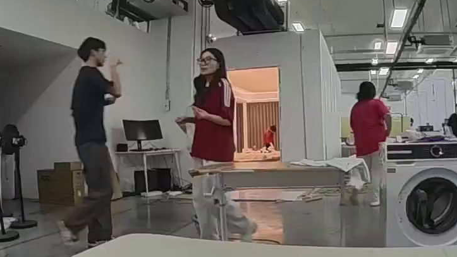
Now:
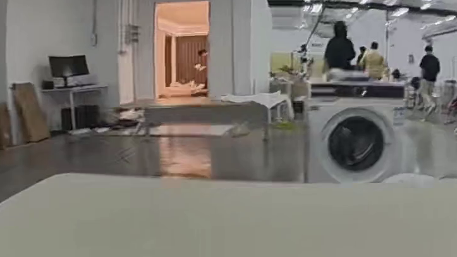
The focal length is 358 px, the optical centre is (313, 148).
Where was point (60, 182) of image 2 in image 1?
[128, 240]
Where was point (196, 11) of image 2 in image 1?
[266, 78]
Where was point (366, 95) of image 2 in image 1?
[442, 155]
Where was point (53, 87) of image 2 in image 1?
[127, 149]
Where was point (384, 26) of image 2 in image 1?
[451, 84]
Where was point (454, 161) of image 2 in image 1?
out of view
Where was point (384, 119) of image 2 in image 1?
out of view
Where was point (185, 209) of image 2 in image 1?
out of view
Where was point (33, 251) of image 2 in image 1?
out of view
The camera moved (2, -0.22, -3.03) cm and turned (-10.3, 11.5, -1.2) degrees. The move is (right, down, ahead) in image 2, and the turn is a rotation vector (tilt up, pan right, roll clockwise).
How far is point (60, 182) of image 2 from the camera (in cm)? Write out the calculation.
In image 1: (128, 240)
Lens distortion: too large to triangulate
Estimated depth ≈ 92.7 cm
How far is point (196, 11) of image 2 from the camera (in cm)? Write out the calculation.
In image 1: (266, 78)
Lens distortion: too large to triangulate
Estimated depth ≈ 673.1 cm
